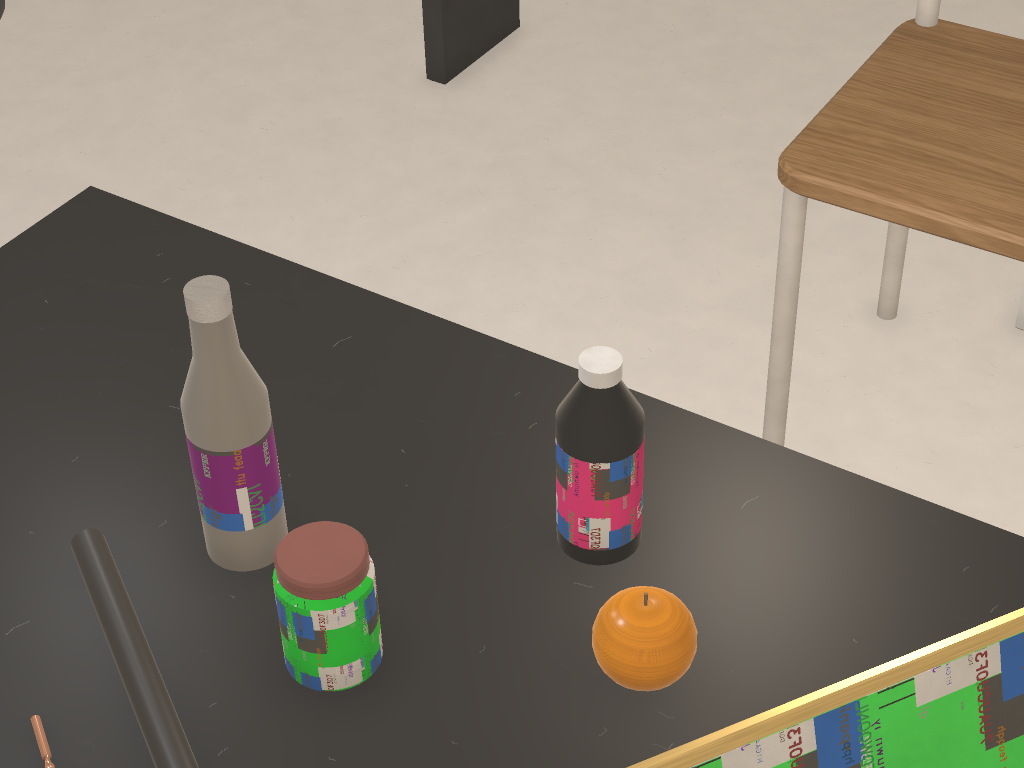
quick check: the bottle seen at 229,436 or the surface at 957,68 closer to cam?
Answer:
The bottle seen at 229,436
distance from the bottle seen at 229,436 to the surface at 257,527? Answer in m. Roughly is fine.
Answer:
Approximately 0.1 m
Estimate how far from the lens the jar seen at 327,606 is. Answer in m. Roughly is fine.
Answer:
Approximately 1.2 m
